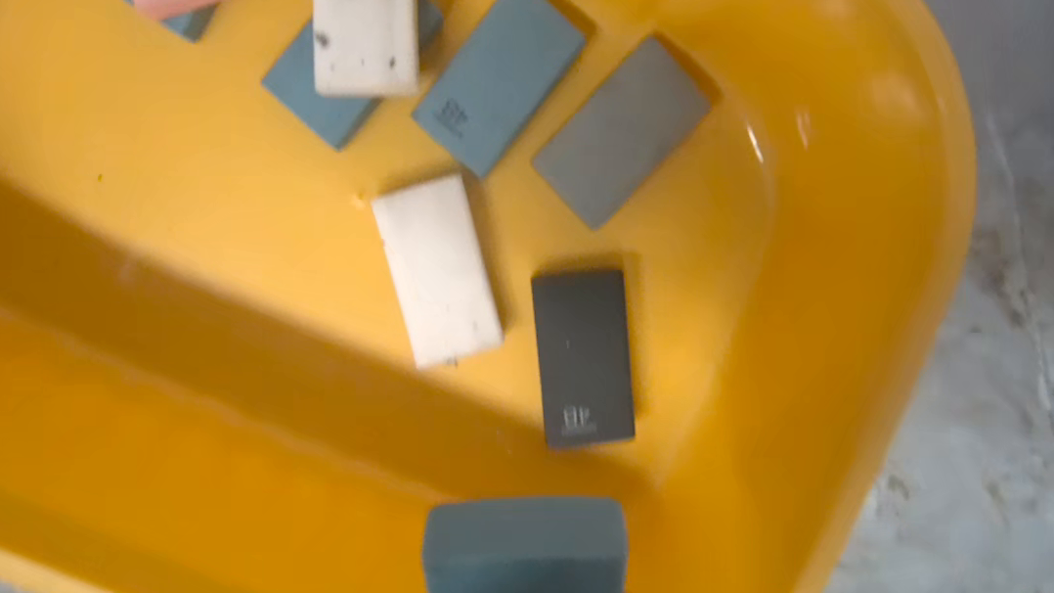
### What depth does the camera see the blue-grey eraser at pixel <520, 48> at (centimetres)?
Roughly 17.1 centimetres

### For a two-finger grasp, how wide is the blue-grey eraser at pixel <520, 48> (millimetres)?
Roughly 24 millimetres

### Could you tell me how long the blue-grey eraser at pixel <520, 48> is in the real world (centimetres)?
Roughly 4.4 centimetres

